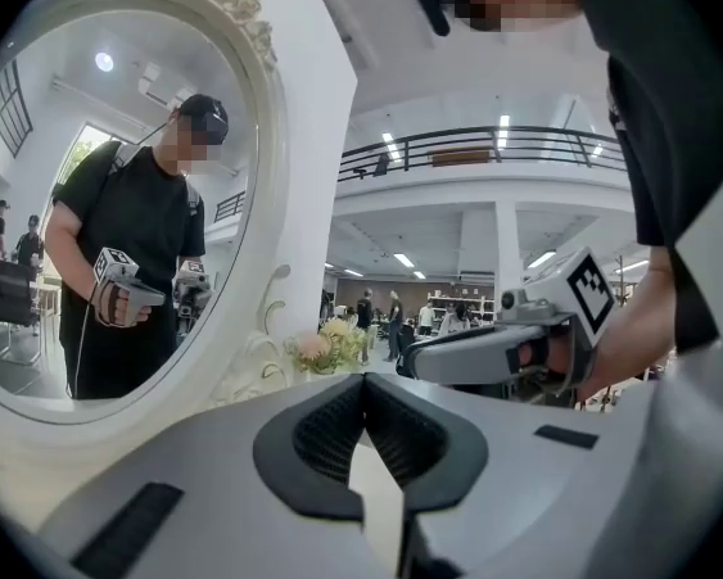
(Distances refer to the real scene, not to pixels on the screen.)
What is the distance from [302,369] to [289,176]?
372 mm

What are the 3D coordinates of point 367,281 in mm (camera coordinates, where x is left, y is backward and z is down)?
(-165, -4985, -200)

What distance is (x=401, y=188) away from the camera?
235.9 centimetres

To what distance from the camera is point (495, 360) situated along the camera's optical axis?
0.369ft

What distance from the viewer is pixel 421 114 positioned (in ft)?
8.376

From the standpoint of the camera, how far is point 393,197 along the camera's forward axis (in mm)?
2406

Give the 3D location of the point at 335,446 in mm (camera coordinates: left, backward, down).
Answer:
(13, -79, 76)

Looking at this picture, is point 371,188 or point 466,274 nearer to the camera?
point 371,188

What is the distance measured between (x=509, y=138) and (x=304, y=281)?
3.612 meters

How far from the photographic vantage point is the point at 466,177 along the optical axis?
6.358ft

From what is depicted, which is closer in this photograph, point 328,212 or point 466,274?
point 328,212

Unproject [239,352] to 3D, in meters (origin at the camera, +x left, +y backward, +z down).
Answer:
(0.174, -0.244, 0.090)

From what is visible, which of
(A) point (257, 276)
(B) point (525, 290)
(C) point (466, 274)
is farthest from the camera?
(C) point (466, 274)

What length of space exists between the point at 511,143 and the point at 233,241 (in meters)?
3.664

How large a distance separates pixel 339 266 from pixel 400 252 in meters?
1.436

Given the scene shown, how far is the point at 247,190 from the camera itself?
0.262 meters

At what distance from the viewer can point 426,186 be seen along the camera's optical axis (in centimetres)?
220.8

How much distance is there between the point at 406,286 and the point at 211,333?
4.748m

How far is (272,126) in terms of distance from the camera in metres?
0.242

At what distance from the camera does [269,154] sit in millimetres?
252

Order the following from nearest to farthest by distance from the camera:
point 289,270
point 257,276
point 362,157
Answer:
point 257,276 → point 289,270 → point 362,157

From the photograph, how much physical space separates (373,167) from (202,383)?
3.481 meters

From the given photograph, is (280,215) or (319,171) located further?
(319,171)
